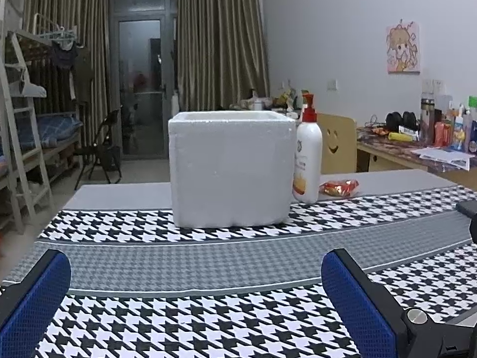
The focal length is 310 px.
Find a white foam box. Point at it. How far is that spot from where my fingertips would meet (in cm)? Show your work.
Where the fingertips would meet: pixel (194, 241), depth ≈ 13.1 cm
White foam box: pixel (231, 168), depth ≈ 41.5 cm
Ahead = object depth - fingertip depth = 41.5 - 13.1 = 28.4 cm
Right of the fingertips ≈ 5.0 cm
Down from the fingertips ≈ -2.6 cm
Straight-line distance = √(ahead² + right² + down²) = √(28.4² + 5.0² + (-2.6)²) = 29.0 cm
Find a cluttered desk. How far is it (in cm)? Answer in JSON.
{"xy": [435, 155], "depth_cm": 88.4}
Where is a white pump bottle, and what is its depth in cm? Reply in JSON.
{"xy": [308, 159], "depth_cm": 50.3}
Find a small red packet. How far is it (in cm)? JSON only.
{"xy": [340, 187], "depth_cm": 54.2}
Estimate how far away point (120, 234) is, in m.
0.42
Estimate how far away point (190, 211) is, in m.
0.43
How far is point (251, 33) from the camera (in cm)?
373.3
